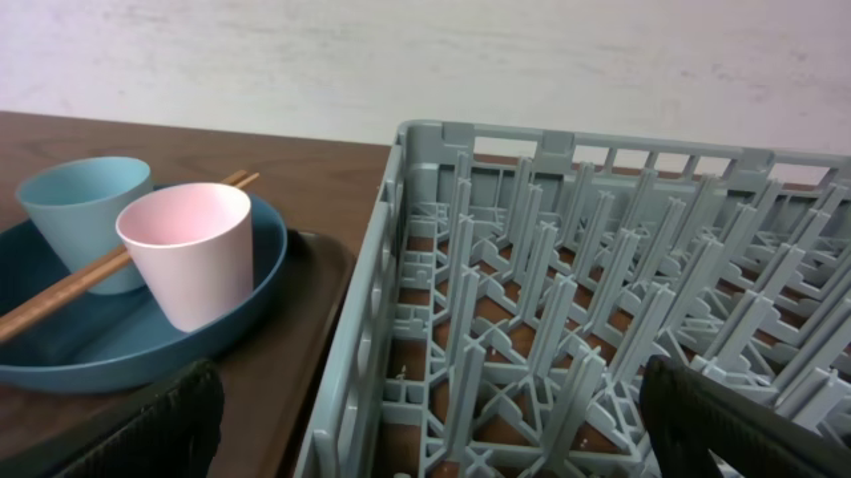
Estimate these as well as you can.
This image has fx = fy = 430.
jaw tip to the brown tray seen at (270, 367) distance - 215mm
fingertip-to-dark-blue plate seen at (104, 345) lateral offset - 210mm to the left
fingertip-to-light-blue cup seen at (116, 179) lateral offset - 230mm to the left
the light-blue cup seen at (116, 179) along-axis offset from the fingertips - 235mm
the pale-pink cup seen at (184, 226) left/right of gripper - left
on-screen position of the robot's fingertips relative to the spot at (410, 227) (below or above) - below
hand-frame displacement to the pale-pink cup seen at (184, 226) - 166mm to the left, 46mm down, 202mm forward
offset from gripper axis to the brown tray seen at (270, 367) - 99mm to the left, 122mm down
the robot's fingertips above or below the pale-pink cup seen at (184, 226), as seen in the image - below
